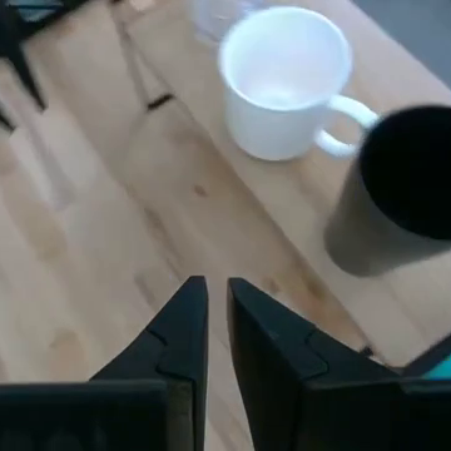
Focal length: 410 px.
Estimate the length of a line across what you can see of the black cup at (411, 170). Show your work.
Actual size: about 7.5 cm
Edge pixels: (392, 114), (439, 252)
Size in the image = sqrt((439 - 392)^2 + (252 - 114)^2) = 146 px
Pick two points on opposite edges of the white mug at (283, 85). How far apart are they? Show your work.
Actual size: about 8.2 cm
Edge pixels: (225, 94), (348, 75)
Size in the image = sqrt((348 - 225)^2 + (94 - 75)^2) = 124 px
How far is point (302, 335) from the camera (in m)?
0.074
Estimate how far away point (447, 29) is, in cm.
150.2
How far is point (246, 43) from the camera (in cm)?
30.2
